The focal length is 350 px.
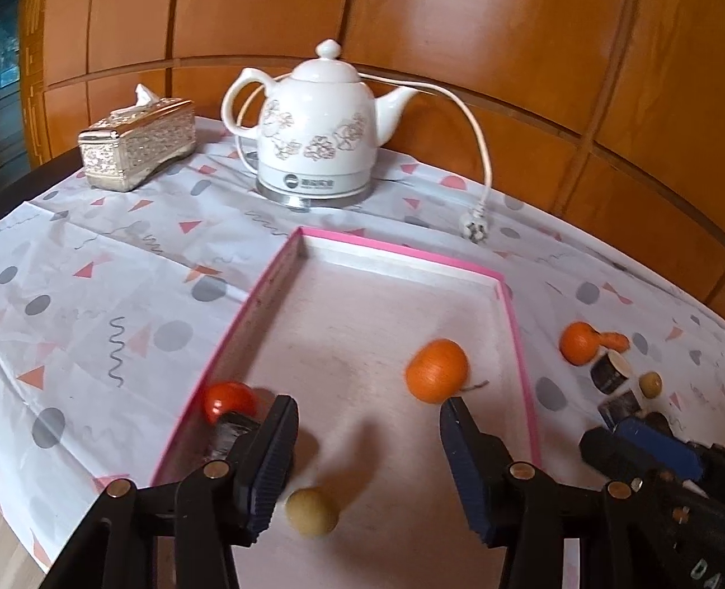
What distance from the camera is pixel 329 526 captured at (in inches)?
5.19

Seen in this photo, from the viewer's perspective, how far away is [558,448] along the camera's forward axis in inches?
7.74

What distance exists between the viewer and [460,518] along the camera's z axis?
0.155 m

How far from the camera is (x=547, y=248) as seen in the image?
0.421m

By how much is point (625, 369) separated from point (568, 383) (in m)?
0.067

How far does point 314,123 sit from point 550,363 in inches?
12.97

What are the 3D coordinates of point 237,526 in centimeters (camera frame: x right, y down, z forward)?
(-2.8, 5.2, 6.1)

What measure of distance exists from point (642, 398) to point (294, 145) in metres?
0.458

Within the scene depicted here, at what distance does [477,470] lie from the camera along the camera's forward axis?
0.247ft

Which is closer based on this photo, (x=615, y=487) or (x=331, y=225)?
(x=615, y=487)

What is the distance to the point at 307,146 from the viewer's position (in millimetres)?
345

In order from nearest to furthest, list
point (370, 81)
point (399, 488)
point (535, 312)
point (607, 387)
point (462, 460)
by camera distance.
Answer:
point (462, 460)
point (399, 488)
point (607, 387)
point (535, 312)
point (370, 81)

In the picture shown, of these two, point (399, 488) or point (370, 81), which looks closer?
point (399, 488)

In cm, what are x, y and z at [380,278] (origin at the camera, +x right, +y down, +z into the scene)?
(1.5, -1.4, 30.2)

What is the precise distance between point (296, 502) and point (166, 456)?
0.215ft

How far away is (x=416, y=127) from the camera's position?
0.469 m

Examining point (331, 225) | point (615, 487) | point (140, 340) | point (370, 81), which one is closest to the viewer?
point (615, 487)

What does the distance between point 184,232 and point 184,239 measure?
0.013 meters

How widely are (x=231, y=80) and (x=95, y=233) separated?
0.382 m

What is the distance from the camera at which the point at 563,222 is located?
444mm

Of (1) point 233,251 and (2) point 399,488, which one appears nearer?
(2) point 399,488

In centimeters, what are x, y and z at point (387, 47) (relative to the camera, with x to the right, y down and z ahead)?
(3.4, -36.2, 40.6)

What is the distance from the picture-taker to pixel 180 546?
0.152 feet
